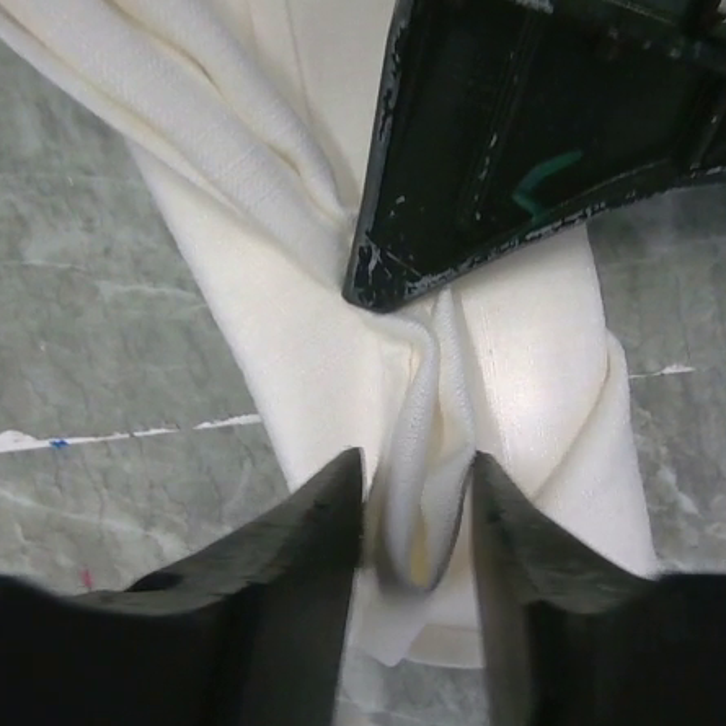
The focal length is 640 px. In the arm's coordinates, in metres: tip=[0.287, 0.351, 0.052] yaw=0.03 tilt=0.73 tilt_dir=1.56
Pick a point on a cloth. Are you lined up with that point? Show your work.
Cloth: at (240, 101)
Going straight down, the gripper lands at: (414, 445)
Gap right in the image ≈ -0.045 m
Gap up in the image ≈ 0.089 m
Image right, in the arm's axes = (cos(yaw), sin(yaw)) = (cos(0.03), sin(0.03)) = (1.000, 0.030)
Image up, in the arm's axes = (-sin(yaw), cos(yaw)) = (-0.030, 1.000)
Move = gap right * image right + gap up * image up = -0.045 * (1.000, 0.030) + 0.089 * (-0.030, 1.000) = (-0.048, 0.088) m
New position = tip + move = (0.287, 0.351) + (-0.048, 0.088) = (0.239, 0.439) m
Distance to move = sqrt((-0.048)^2 + 0.088^2) = 0.100 m
Lined up (within 0.02 m)? 0.100 >= 0.02, so no
